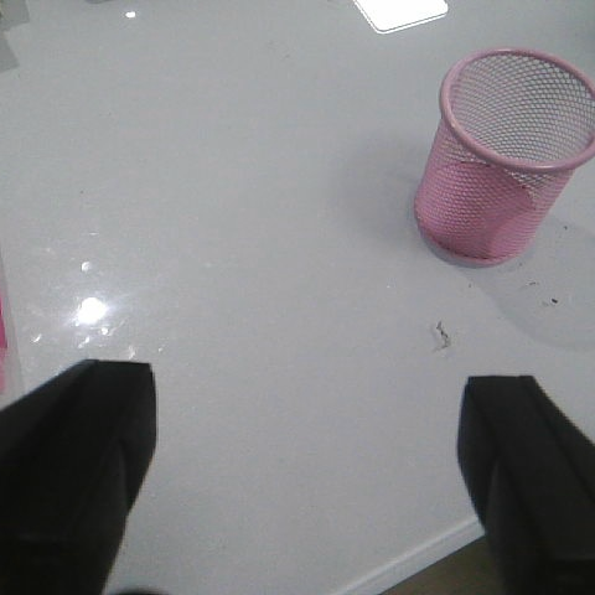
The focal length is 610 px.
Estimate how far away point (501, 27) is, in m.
0.50
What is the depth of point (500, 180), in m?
0.32
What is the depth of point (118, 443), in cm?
9.1
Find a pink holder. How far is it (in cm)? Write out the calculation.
Pixel: (524, 118)
Edge pixels: (441, 108), (557, 195)
Apparent size = sqrt((557 - 441)^2 + (195 - 108)^2) = 145 px
Actual size ≈ 7.9 cm
Distance from the camera = focal length * actual size / apparent size = 610 * 7.9 / 145 = 33.2 cm
